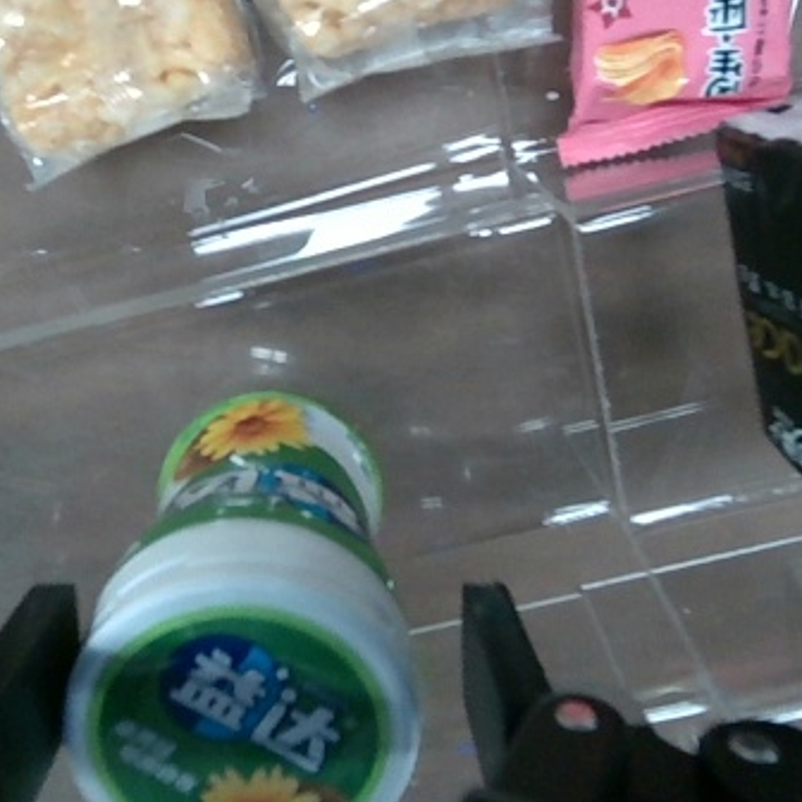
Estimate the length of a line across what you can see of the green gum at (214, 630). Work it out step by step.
Physical size ≈ 4.8 cm
Opposite edges: (89, 630), (406, 630)
Size in the image = 406 - 89 = 317 px
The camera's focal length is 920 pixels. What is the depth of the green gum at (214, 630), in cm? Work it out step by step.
Depth = focal length * physical size / size in the image = 920 * 4.8 / 317 = 13.9 cm
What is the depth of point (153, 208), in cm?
28.6
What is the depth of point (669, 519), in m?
0.309
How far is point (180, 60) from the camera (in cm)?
22.7
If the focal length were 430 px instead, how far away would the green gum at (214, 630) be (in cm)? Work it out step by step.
Depth = focal length * physical size / size in the image = 430 * 4.8 / 317 = 6.5 cm
